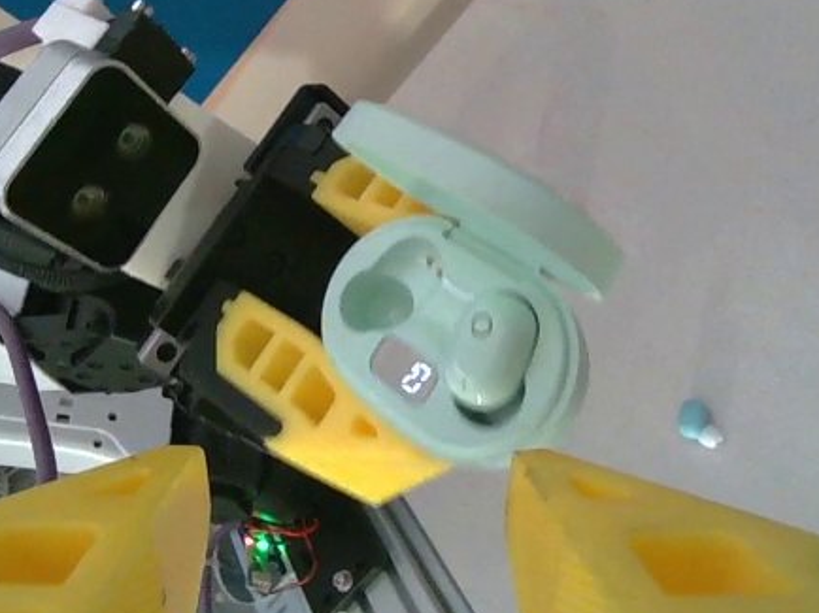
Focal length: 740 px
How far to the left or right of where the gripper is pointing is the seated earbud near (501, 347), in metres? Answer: It's 0.025 metres right.
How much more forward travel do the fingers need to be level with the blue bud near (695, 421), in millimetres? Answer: Close to 247 millimetres.
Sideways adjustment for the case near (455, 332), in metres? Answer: Around 0.019 metres right.
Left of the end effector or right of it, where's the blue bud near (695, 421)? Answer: right
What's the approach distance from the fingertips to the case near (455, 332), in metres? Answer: Close to 0.048 metres.
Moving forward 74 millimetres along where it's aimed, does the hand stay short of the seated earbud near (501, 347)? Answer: nope
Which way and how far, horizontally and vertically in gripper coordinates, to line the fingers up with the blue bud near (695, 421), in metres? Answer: The gripper should go 0.189 metres right and 0.211 metres down.
